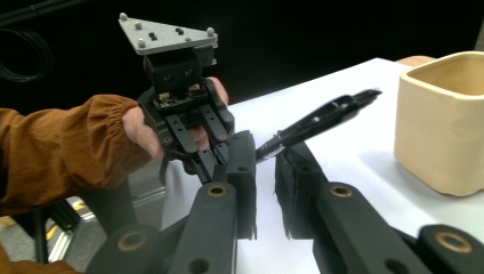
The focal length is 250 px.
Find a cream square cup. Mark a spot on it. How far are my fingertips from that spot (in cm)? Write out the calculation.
Where the fingertips would meet: pixel (261, 155), depth: about 11.2 cm
Cream square cup: pixel (438, 127), depth: about 20.9 cm
Forward = object depth - fingertip depth = 20.9 - 11.2 = 9.7 cm
Right of the fingertips: about 15.9 cm
Down from the fingertips: about -1.7 cm
Total distance = sqrt(forward^2 + right^2 + down^2) = sqrt(9.7^2 + 15.9^2 + (-1.7)^2) = 18.7 cm
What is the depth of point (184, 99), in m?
0.22
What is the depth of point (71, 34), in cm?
88.7
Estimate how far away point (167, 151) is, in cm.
19.4
